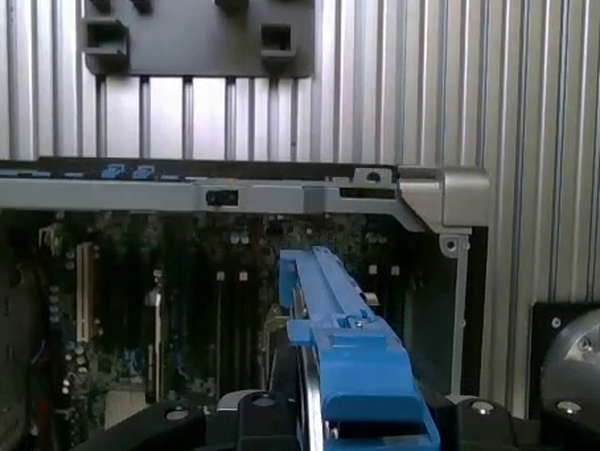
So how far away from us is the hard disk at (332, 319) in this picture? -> Relative to the camera, the hard disk at (332, 319) sits at a depth of 14.4 cm.
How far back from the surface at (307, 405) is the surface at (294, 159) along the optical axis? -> The difference in camera distance, the surface at (294, 159) minus the surface at (307, 405), is 37.5 cm.
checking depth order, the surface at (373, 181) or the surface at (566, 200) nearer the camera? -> Of the surface at (373, 181) and the surface at (566, 200), the shallower in depth is the surface at (373, 181).
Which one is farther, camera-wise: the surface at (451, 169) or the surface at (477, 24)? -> Between the surface at (451, 169) and the surface at (477, 24), the greater distance from the camera belongs to the surface at (477, 24).
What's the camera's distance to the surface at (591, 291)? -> Relative to the camera, the surface at (591, 291) sits at a depth of 53.8 cm.
